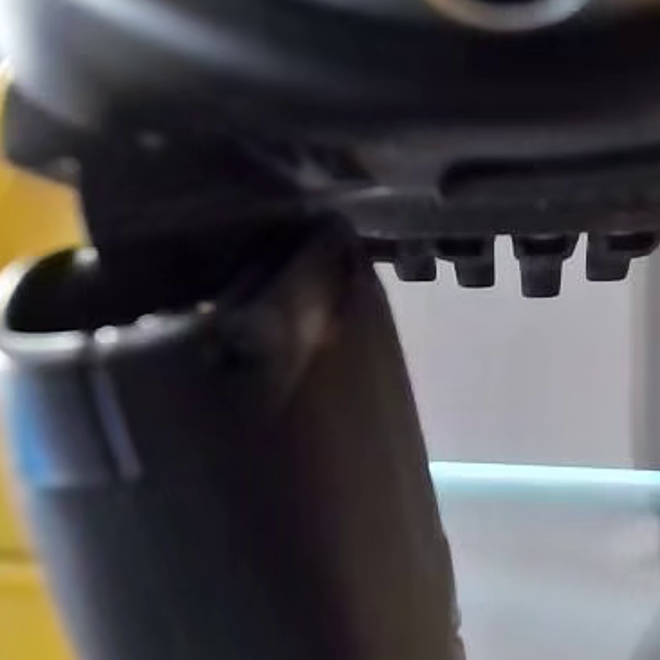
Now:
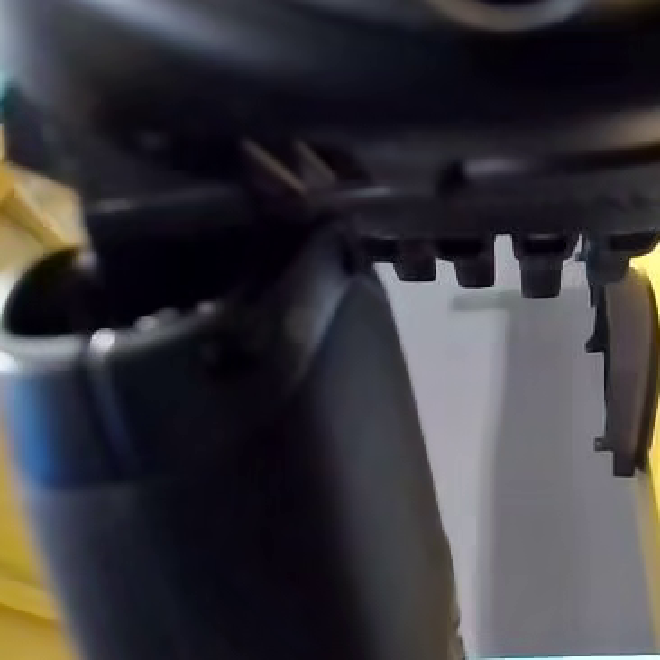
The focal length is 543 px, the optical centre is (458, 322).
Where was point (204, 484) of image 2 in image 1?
on the gripper
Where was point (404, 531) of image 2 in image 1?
on the gripper
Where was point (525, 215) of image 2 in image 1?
on the gripper
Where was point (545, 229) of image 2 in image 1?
on the gripper
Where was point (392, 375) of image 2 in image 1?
on the gripper
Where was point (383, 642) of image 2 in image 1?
on the gripper
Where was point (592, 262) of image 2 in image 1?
on the gripper
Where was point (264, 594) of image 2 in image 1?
on the gripper
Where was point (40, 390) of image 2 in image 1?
on the gripper
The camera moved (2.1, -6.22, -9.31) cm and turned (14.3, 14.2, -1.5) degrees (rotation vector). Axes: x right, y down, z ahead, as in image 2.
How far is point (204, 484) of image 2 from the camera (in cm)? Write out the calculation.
In image 1: it moves with the camera, so can't triangulate
Depth ≈ 5.0 cm
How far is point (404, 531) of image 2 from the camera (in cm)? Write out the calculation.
In image 1: it moves with the camera, so can't triangulate
Depth ≈ 6.8 cm
